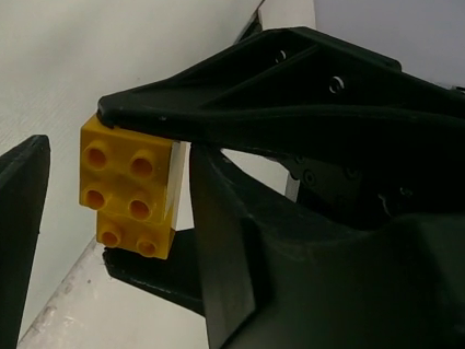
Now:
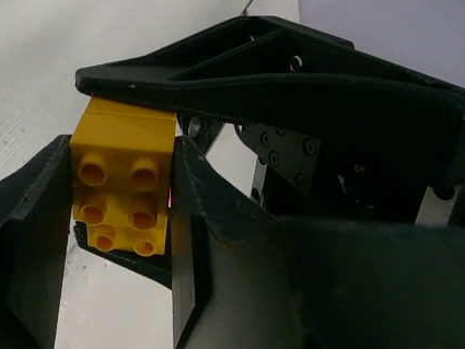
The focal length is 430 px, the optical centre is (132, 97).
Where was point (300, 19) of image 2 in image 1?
[315, 13]
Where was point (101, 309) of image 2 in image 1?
[108, 321]
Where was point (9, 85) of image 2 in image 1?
[6, 105]
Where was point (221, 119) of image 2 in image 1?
moved
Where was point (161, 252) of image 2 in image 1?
moved
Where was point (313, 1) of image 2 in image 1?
out of view
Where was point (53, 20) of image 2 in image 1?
[51, 34]
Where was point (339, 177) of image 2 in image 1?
moved
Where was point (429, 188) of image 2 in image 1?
moved
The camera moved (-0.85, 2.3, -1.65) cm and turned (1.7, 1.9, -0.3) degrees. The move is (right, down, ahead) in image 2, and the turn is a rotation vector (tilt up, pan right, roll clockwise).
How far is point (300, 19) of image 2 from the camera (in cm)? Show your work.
In image 1: (315, 13)
Lens distortion: small
Without the rotation = (315, 13) rotated by (-1.7, -1.9, 0.3) degrees = (298, 28)
Disparity in y = 28 − 19 = 9 px, too small to triangulate
Depth by eye ≈ 79.9 cm
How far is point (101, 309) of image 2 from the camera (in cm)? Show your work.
In image 1: (108, 321)
Lens distortion: small
Without the rotation = (108, 321) rotated by (-1.7, -1.9, 0.3) degrees = (92, 338)
Disparity in y = 338 − 309 = 29 px
Pixels from centre = 338 − 97 = 241 px
Depth = (focal length × move down − pixels from centre × move ahead) / disparity = (430 × 2.3 − 241 × (-1.65)) / 29 = (989 − (-397.65)) / 29 = 1386.65 / 29 = 47.8 cm
